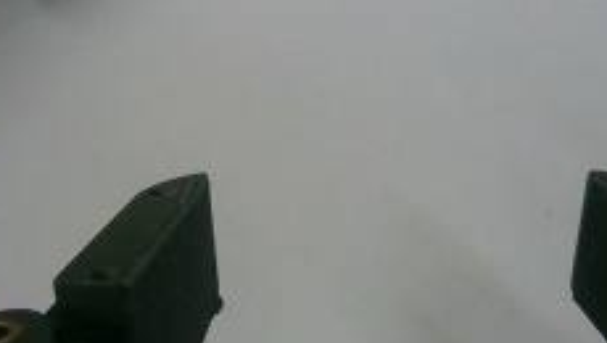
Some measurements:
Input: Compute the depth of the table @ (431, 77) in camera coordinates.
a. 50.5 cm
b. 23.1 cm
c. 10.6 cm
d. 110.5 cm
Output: b.
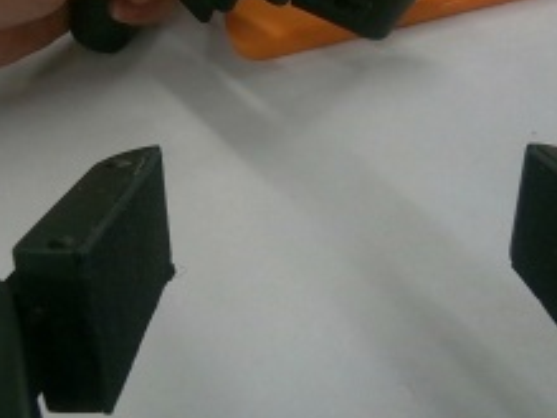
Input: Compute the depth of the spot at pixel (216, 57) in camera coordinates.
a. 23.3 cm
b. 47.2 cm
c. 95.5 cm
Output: a.
